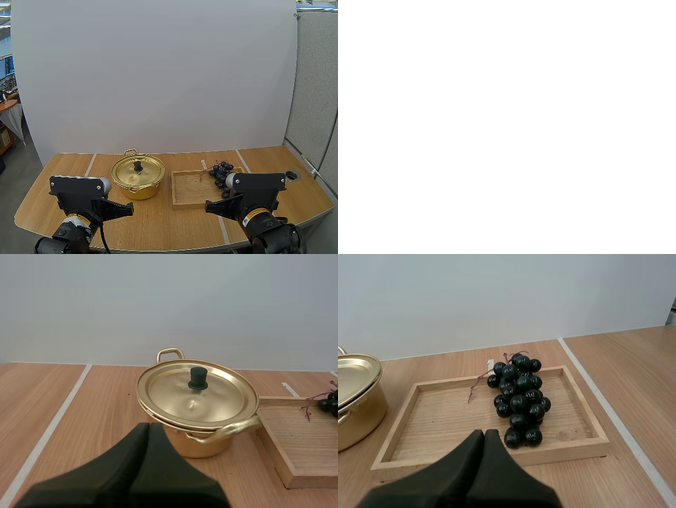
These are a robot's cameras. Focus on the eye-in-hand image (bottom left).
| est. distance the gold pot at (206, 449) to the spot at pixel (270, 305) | 0.346 meters |
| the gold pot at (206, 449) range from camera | 0.261 meters |
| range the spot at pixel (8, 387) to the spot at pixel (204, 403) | 0.381 meters |
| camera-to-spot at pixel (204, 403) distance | 0.263 meters |
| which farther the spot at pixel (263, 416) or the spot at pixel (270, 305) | The spot at pixel (270, 305) |
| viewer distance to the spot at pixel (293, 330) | 0.470 meters |
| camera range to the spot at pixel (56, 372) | 0.451 meters |
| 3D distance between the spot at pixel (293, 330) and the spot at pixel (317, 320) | 0.053 meters |
